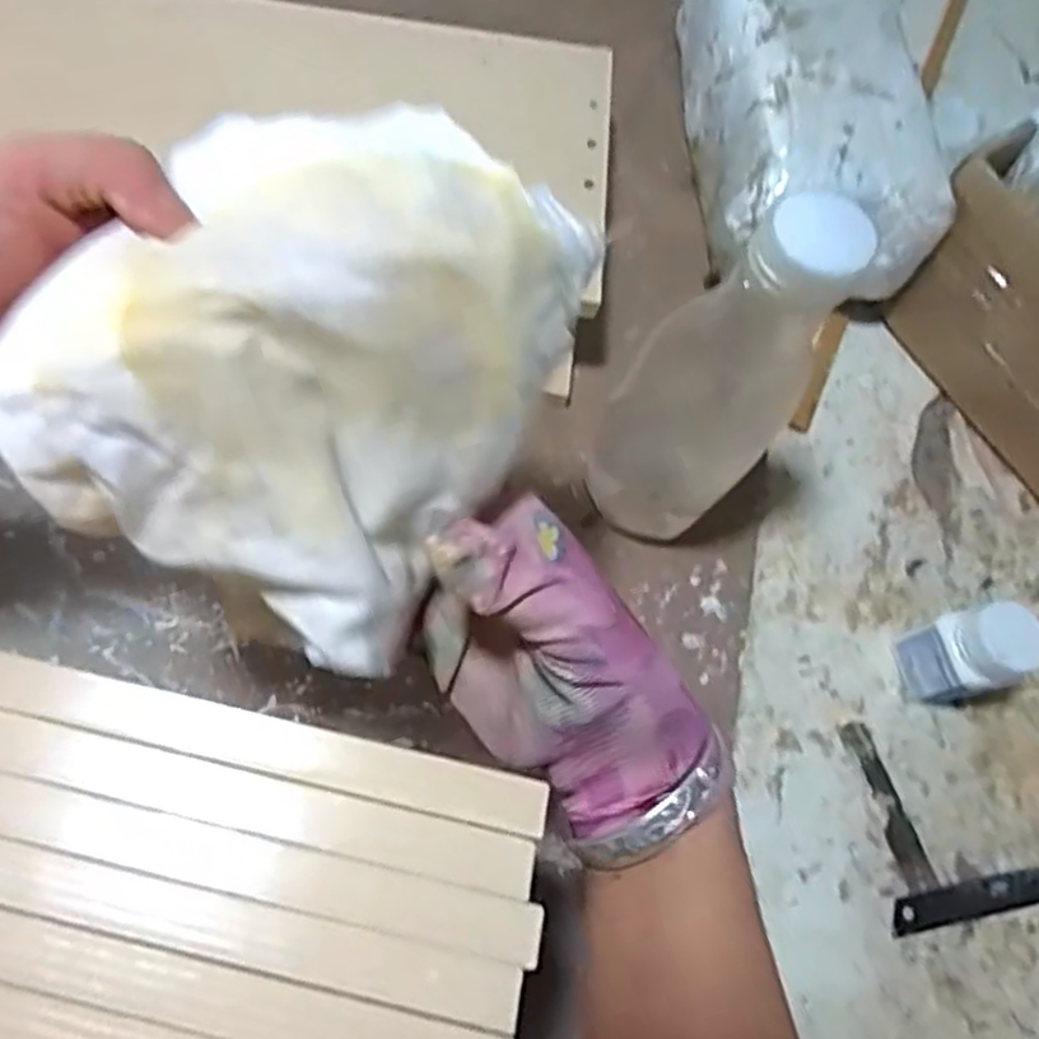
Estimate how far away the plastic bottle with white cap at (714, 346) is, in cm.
38.8
